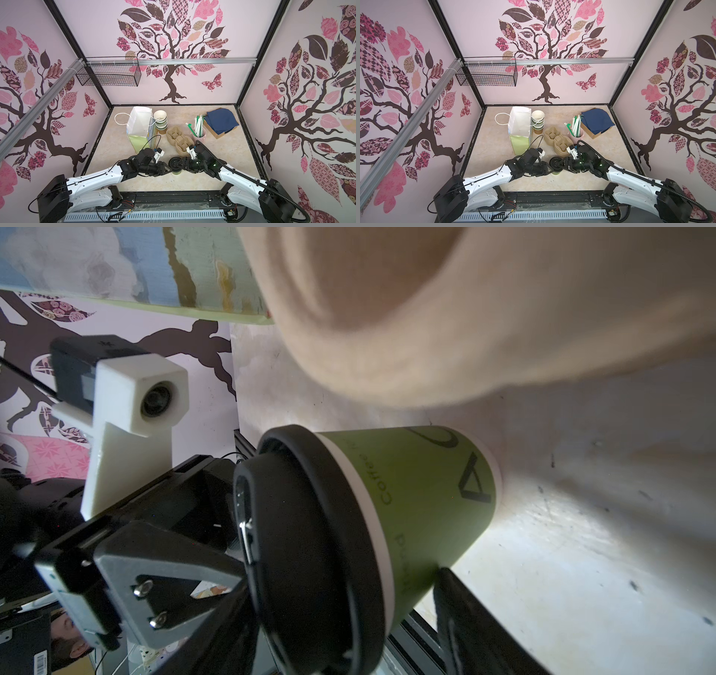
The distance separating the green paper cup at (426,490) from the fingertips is 45 millimeters.
